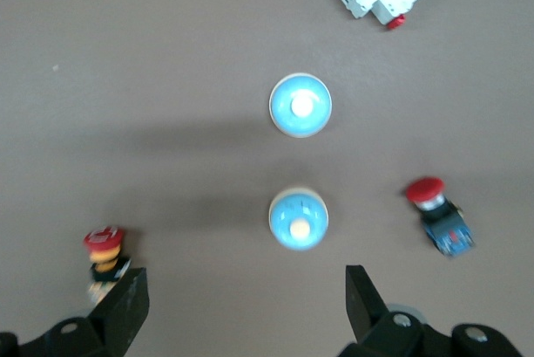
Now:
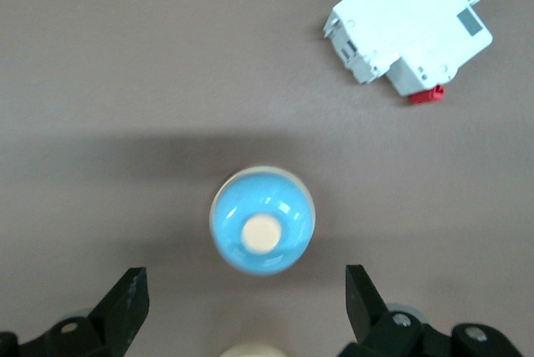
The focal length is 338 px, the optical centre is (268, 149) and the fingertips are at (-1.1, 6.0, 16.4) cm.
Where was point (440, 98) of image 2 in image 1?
[403, 22]
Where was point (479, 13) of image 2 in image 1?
out of view
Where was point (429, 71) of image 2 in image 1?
[395, 6]
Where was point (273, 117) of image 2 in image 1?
[304, 43]
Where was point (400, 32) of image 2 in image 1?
out of view
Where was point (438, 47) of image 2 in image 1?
out of view
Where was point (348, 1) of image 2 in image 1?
out of view
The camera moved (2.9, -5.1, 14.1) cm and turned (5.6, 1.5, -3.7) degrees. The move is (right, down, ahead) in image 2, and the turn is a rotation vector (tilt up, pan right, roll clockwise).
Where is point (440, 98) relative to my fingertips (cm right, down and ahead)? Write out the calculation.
Same point in image 1: (403, 22)
Lens distortion: small
With the camera's turn undone = (403, 22) rotated by (-5.6, -1.5, 3.7) degrees = (396, 68)
Parallax in x = 396 − 440 = -44 px
Pixels from centre = 396 − 268 = 128 px
Depth = (focal length × move right − pixels from centre × move ahead) ÷ parallax = (338 × 2.9 − 128 × 14.1) ÷ (-44) = (980.2 − 1804.8) ÷ (-44) = -824.6 ÷ (-44) = 18.7 cm
Right of the camera = (x − centre x) × depth ÷ focal length = (440 − 268) × 18.7 ÷ 338 = 9.5 cm
Down from the camera = (y − centre y) × depth ÷ focal length = (98 − 149) × 18.7 ÷ 338 = -2.8 cm
From the fingertips = (right, down, depth) − fingertips = (9.5, -2.8, 18.7) − (-1.1, 6.0, 16.4) = (10.6, -8.8, 2.3) cm
If I closed now, would that point be between the fingertips? no
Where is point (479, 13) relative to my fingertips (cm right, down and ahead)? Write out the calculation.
Same point in image 1: out of view, so can't triangulate
Estimated depth ≈ 21.0 cm
Right of the camera ≈ 13.3 cm
Down from the camera ≈ -8.6 cm
From the fingertips = (right, down, depth) − fingertips = (13.3, -8.6, 21.0) − (-1.1, 6.0, 16.4) = (14.4, -14.6, 4.6) cm
If I closed now, would that point be between the fingertips? no
